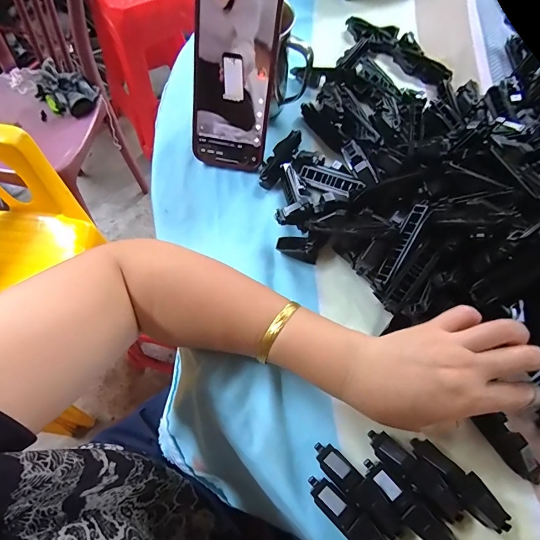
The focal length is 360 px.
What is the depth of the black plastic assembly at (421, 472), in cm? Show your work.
Edge pixels: (371, 442), (463, 514)
Actual size ≈ 8.7 cm
Apparent size = √((463 − 371)² + (514 − 442)²) = 117 px
Distance = focal length × actual size ÷ apparent size = 360 × 8.7 ÷ 117 = 26.8 cm
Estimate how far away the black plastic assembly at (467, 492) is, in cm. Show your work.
Edge pixels: (424, 440), (506, 532)
Actual size ≈ 9.1 cm
Apparent size = √((506 − 424)² + (532 − 440)²) = 123 px
Distance = focal length × actual size ÷ apparent size = 360 × 9.1 ÷ 123 = 26.6 cm
